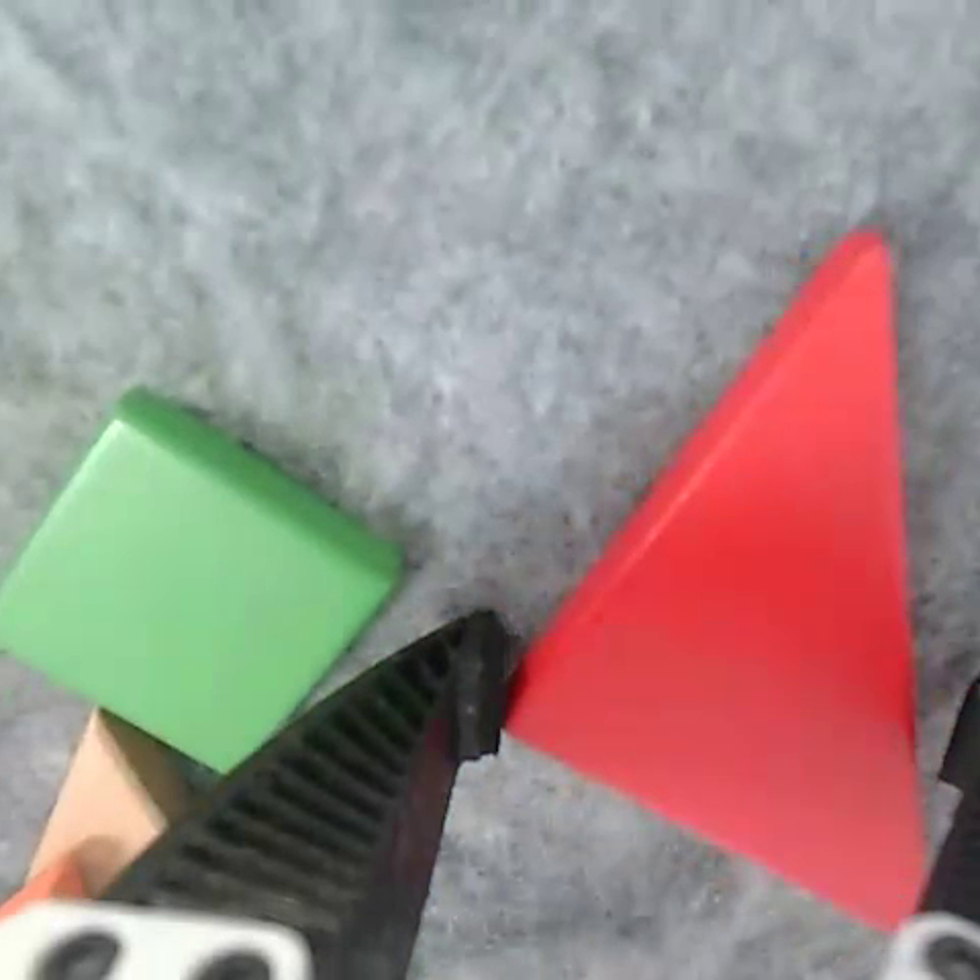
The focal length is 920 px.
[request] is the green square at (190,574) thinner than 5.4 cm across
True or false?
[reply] True
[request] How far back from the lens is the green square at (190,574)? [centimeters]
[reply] About 10.4 cm
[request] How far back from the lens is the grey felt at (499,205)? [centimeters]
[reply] About 9.5 cm
